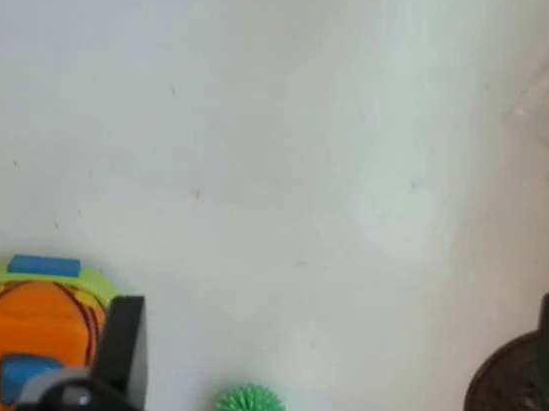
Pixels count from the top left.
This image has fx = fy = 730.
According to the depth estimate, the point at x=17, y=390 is 309 mm from the camera.
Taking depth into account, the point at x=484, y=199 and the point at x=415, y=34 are 92 mm apart.
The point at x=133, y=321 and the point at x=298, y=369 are 260 mm apart.
